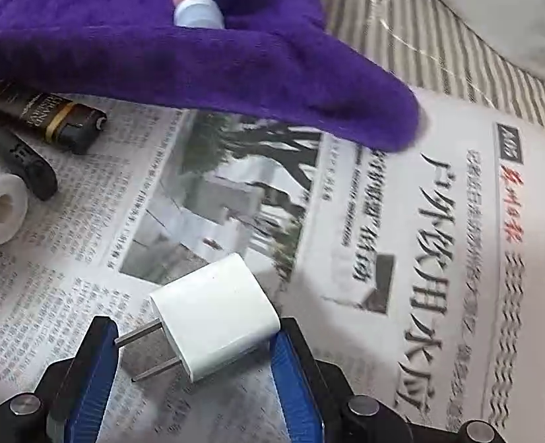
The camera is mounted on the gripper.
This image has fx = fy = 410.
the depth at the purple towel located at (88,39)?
The z-distance from the camera to the purple towel located at (88,39) is 14.6 cm.
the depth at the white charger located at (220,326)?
The z-distance from the camera to the white charger located at (220,326) is 10.7 cm.
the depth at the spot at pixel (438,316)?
The z-distance from the camera to the spot at pixel (438,316) is 13.5 cm.
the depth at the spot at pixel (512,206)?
The z-distance from the camera to the spot at pixel (512,206) is 15.2 cm.
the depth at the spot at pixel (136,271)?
The z-distance from the camera to the spot at pixel (136,271) is 13.8 cm.
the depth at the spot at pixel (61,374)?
The z-distance from the camera to the spot at pixel (61,374) is 8.0 cm.
